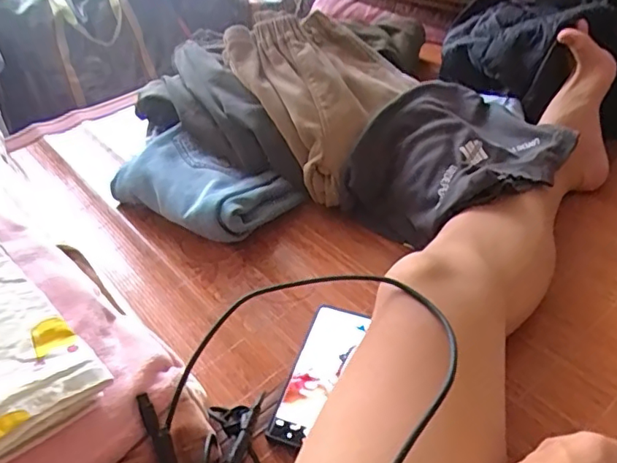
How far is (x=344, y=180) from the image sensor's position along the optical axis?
0.745 metres

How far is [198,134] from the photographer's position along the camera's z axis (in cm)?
87.4

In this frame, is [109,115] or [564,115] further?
[109,115]

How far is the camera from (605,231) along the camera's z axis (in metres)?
0.731

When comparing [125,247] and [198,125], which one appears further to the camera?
[198,125]

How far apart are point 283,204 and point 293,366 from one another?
0.848 ft

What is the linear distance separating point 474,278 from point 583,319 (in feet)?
0.618

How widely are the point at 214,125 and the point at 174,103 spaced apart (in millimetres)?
81

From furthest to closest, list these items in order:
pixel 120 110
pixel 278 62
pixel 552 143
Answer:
pixel 120 110 → pixel 278 62 → pixel 552 143

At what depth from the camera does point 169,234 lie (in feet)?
2.517

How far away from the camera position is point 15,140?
103.3cm

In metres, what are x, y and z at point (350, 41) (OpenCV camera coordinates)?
(0.064, -0.293, 0.869)

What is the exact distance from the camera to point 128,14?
1.947 metres

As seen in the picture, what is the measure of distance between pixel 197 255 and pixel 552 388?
1.448ft

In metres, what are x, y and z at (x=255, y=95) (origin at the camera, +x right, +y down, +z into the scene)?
(-0.076, -0.193, 0.801)

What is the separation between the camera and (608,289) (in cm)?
64.9

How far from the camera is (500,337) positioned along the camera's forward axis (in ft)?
1.573

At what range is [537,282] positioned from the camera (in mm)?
591

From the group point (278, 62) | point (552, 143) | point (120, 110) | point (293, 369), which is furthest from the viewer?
point (120, 110)

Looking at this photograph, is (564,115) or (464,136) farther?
(564,115)

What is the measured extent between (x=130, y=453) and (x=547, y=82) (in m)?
0.762

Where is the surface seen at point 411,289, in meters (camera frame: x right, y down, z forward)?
(0.086, 0.048, 0.469)

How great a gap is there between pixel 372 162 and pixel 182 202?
263 mm
